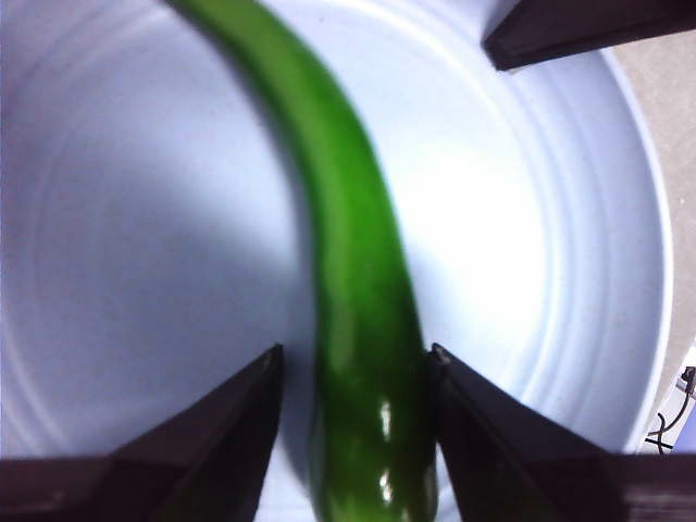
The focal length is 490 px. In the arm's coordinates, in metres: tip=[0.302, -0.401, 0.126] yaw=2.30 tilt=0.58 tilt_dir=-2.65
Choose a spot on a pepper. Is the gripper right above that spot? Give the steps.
Pepper: pixel (373, 443)
Where the gripper would land: (355, 361)
Offset right in the image ≈ 0.003 m
Offset up in the image ≈ -0.019 m
Image right, in the arm's axes = (cos(yaw), sin(yaw)) = (cos(2.30), sin(2.30)) = (-0.666, 0.746)
Image up, in the arm's axes = (-sin(yaw), cos(yaw)) = (-0.746, -0.666)
Move = offset right × image right + offset up × image up = 0.003 × (-0.666, 0.746) + (-0.019) × (-0.746, -0.666) = (0.012, 0.015) m
New position = tip + move = (0.302, -0.401) + (0.012, 0.015) = (0.314, -0.386) m
Length of the move = √(0.012² + 0.015²) = 0.019 m
Lined up (within 0.02 m)? 0.019 < 0.02, so yes
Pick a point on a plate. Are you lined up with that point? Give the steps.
Plate: pixel (158, 241)
Where the gripper would land: (355, 361)
Offset right in the image ≈ -0.057 m
Offset up in the image ≈ 0.036 m
Image right, in the arm's axes = (cos(yaw), sin(yaw)) = (cos(2.30), sin(2.30)) = (-0.666, 0.746)
Image up, in the arm's axes = (-sin(yaw), cos(yaw)) = (-0.746, -0.666)
Move = offset right × image right + offset up × image up = -0.057 × (-0.666, 0.746) + 0.036 × (-0.746, -0.666) = (0.011, -0.066) m
New position = tip + move = (0.302, -0.401) + (0.011, -0.066) = (0.313, -0.467) m
Length of the move = √(0.011² + (-0.066)²) = 0.067 m
Lined up (within 0.02 m)? 0.067 ≥ 0.02, so no
